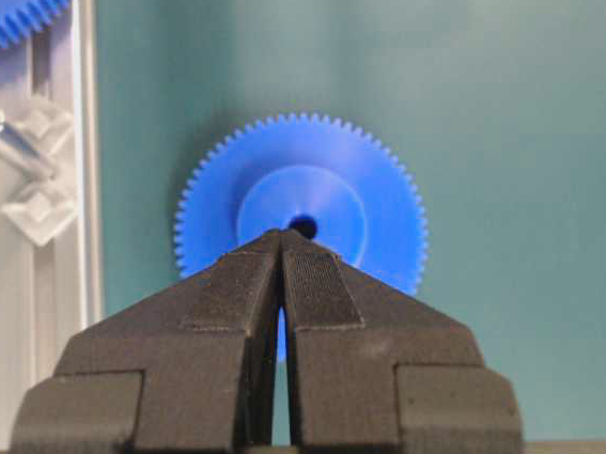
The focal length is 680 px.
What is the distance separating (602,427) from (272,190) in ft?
0.54

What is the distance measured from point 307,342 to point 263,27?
234 mm

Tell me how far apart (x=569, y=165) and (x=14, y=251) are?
0.23m

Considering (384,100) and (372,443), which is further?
(384,100)

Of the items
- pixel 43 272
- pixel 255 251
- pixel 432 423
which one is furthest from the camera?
pixel 43 272

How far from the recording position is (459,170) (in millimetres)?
296

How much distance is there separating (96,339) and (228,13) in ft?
0.78

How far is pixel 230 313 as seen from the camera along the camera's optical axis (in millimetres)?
106

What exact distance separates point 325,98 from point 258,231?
0.07 meters

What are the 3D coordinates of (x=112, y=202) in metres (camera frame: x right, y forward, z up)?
(-0.080, 0.287, 0.010)

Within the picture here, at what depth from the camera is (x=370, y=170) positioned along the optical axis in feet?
0.91

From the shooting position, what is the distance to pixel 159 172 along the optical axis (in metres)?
0.29

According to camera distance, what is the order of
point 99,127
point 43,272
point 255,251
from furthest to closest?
1. point 99,127
2. point 43,272
3. point 255,251

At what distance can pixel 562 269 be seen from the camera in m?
0.29

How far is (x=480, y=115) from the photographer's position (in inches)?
11.87

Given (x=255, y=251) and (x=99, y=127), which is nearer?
(x=255, y=251)

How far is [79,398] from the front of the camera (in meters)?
0.08

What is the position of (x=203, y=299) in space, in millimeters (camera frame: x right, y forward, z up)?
(-16, 112, -12)

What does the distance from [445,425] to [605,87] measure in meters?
0.27

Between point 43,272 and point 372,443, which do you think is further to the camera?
point 43,272

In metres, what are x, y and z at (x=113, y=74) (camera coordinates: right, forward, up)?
(-0.084, 0.299, 0.068)

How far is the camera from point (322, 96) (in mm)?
301

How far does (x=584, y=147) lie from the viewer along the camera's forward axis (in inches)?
11.80
